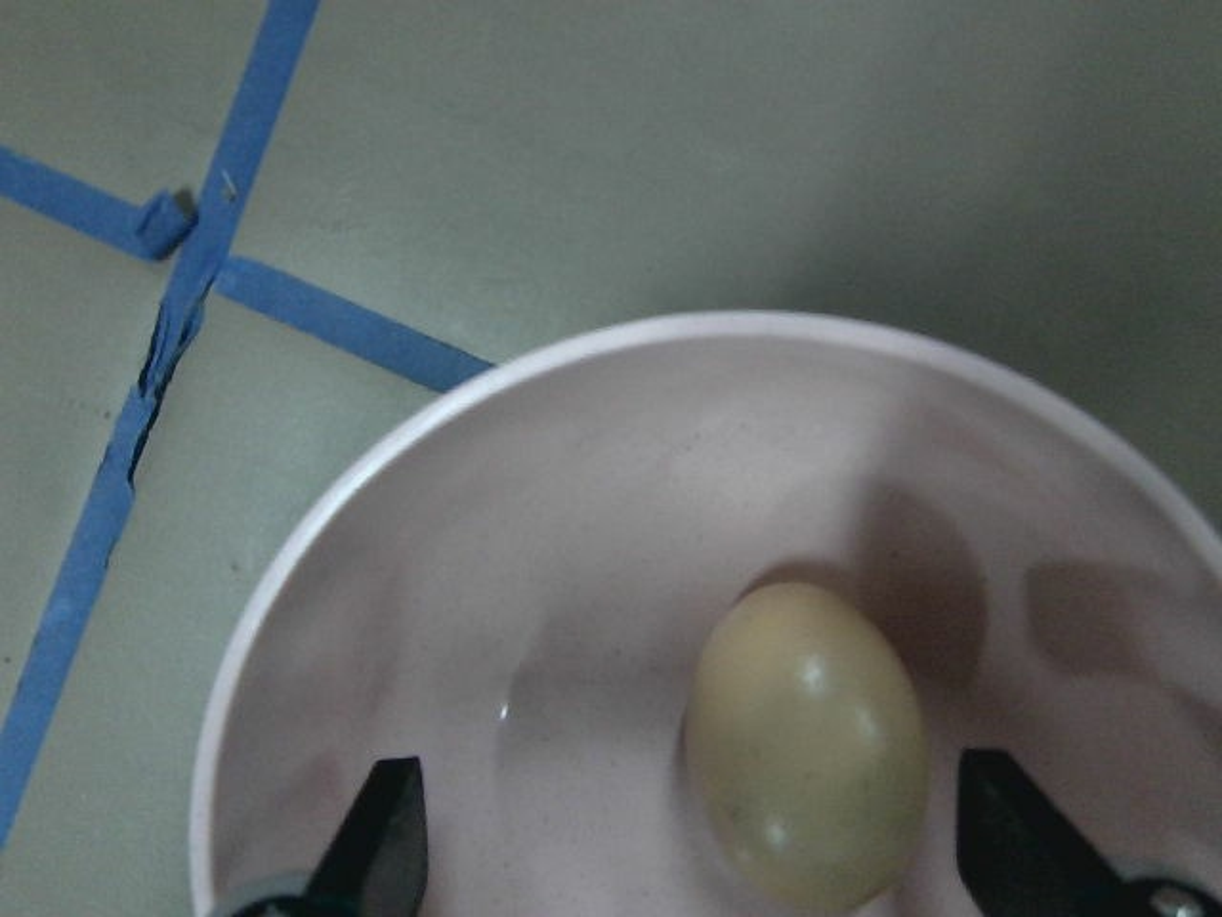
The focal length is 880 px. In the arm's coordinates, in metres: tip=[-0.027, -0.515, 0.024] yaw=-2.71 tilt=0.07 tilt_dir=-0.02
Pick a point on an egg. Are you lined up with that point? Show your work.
Egg: at (804, 730)
Going straight down, the gripper lands at: (684, 778)
Gap right in the image: about 0.020 m
Gap up in the image: about 0.014 m
Image right, in the arm's axes = (cos(yaw), sin(yaw)) = (cos(-2.71), sin(-2.71)) = (-0.908, -0.418)
Image up, in the arm's axes = (-sin(yaw), cos(yaw)) = (0.418, -0.908)
Move = gap right * image right + gap up * image up = 0.020 * (-0.908, -0.418) + 0.014 * (0.418, -0.908) = (-0.012, -0.021) m
Target = tip + move = (-0.027, -0.515) + (-0.012, -0.021) = (-0.039, -0.536) m
Distance to move = sqrt((-0.012)^2 + (-0.021)^2) = 0.024 m
Lined up (within 0.02 m)? 0.024 >= 0.02, so no
